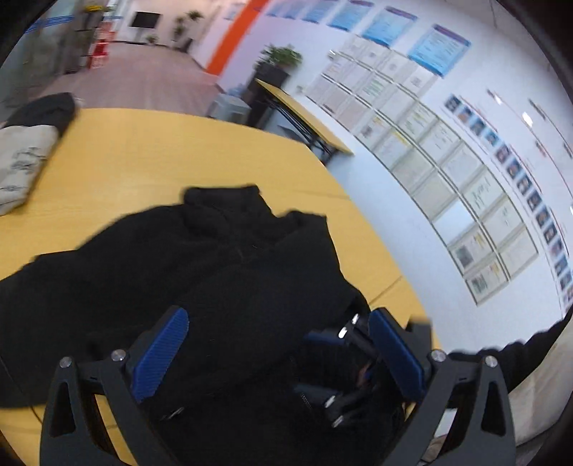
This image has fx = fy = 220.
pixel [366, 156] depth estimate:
1689 mm
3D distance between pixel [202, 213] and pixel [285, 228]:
176 mm
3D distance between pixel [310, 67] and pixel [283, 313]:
2729 mm
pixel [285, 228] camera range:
460 mm
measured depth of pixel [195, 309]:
257 mm
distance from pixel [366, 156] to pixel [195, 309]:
1873 mm
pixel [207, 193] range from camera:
403 mm
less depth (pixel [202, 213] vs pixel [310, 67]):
Pixel [202, 213]
